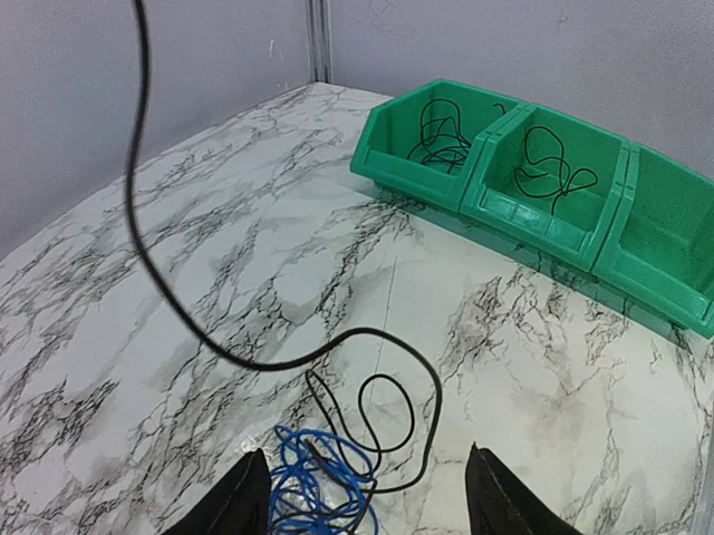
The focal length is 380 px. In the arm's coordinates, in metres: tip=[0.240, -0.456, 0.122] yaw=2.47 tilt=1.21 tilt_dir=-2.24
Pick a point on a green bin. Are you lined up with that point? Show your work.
Green bin: pixel (655, 256)
Spot straight below the gripper: (369, 521)
Offset right in the image ≈ 0.291 m
Offset up in the image ≈ 0.198 m
Image right, in the arm's axes = (cos(yaw), sin(yaw)) = (cos(2.47), sin(2.47)) = (-0.783, 0.622)
Image up, in the arm's axes = (-sin(yaw), cos(yaw)) = (-0.622, -0.783)
Move = offset right × image right + offset up × image up = 0.291 × (-0.783, 0.622) + 0.198 × (-0.622, -0.783) = (-0.351, 0.026) m
Target = tip + move = (0.240, -0.456) + (-0.351, 0.026) = (-0.111, -0.430) m
Length of the move = √((-0.351)² + 0.026²) = 0.352 m
Lined up (within 0.02 m)? 0.352 ≥ 0.02, so no
